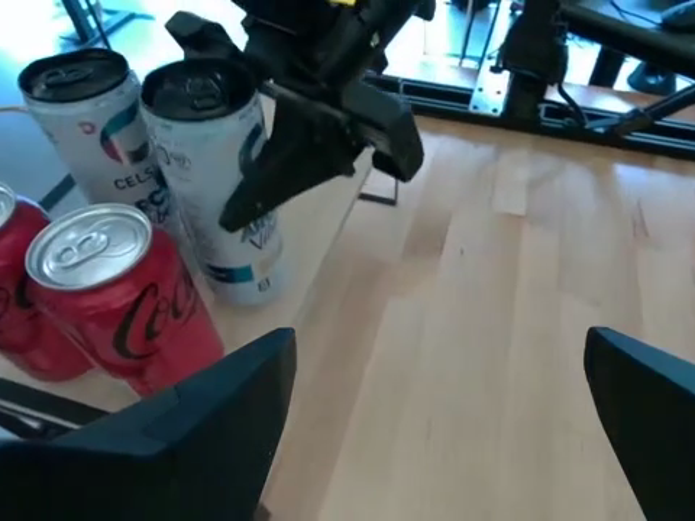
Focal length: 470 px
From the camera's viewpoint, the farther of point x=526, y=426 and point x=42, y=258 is point x=526, y=426.
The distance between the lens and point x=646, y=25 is 0.806m.
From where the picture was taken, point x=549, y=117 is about 0.723m away.
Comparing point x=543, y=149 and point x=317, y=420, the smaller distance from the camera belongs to point x=317, y=420.
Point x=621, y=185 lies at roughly 0.634m from the camera.
